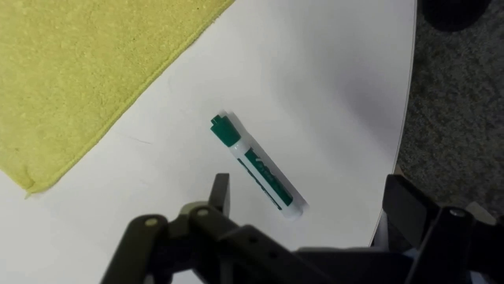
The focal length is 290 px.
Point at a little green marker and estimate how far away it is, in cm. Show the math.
Pixel: (257, 173)
Edge pixels: (214, 117), (298, 216)
Size in the image = √((298 − 214)² + (216 − 117)²) = 130 px
Real size ≈ 12.0 cm
Distance from the camera = focal length × real size ÷ size in the image = 290 × 12.0 ÷ 130 = 26.8 cm
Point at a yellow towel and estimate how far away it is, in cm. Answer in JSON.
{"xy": [78, 79], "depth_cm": 24.9}
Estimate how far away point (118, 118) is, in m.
0.26
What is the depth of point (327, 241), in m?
0.30
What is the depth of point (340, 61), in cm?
24.8
